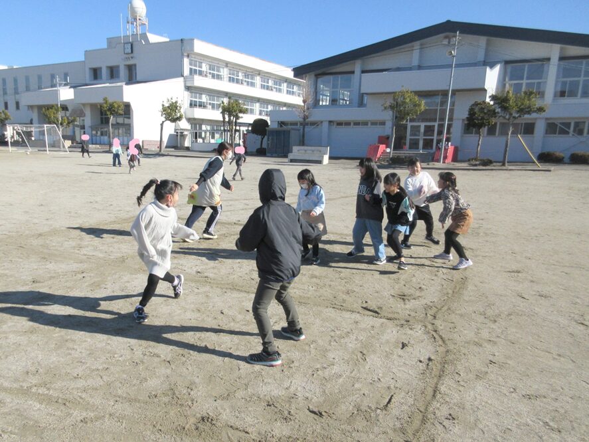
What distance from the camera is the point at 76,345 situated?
3508mm

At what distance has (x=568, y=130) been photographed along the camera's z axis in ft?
104

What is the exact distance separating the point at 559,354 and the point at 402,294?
1.76 m

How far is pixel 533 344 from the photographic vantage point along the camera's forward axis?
3.73m

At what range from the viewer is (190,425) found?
258 cm

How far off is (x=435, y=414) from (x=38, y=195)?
1246 cm

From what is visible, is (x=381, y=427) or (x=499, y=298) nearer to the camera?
(x=381, y=427)

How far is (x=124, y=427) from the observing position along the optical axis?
8.32 feet

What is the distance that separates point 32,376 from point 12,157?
110ft

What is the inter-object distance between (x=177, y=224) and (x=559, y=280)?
5090 mm

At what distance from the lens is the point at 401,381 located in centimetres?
313

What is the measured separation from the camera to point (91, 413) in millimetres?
2652

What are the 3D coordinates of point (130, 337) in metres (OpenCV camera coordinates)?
(-1.51, 1.07, 3.68)

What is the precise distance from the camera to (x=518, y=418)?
2713mm

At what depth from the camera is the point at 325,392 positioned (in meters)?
2.97

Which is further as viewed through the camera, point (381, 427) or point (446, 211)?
point (446, 211)

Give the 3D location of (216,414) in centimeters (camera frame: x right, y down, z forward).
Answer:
(-52, 130, 269)

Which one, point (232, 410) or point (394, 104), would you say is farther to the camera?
point (394, 104)

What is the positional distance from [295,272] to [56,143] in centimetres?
5067

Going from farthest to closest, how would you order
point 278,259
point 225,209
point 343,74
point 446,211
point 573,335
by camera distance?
point 343,74 > point 225,209 > point 446,211 > point 573,335 > point 278,259

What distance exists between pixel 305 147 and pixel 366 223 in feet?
88.5

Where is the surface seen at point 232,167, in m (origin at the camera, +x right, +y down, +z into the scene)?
(-3.87, -3.37, 25.00)

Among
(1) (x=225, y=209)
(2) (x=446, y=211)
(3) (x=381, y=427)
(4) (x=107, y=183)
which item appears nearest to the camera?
(3) (x=381, y=427)
